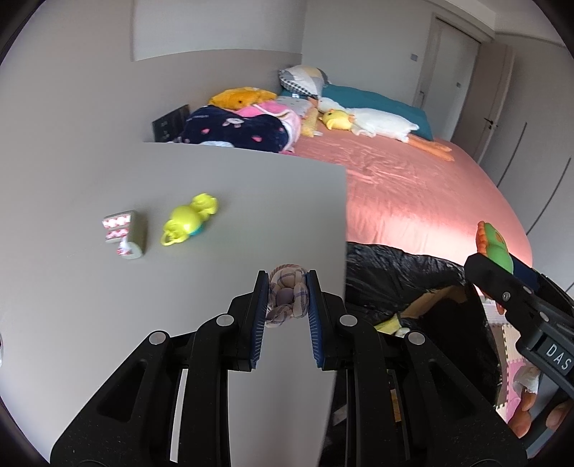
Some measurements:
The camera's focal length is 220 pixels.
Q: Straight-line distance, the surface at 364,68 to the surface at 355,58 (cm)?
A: around 17.3 centimeters
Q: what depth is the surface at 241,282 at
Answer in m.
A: around 0.219 meters
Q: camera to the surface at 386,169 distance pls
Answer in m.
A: around 1.032 meters
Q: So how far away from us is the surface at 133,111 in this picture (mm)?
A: around 373 millimeters
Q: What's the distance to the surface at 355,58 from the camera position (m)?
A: around 2.048 meters
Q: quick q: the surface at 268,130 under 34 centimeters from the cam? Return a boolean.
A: false
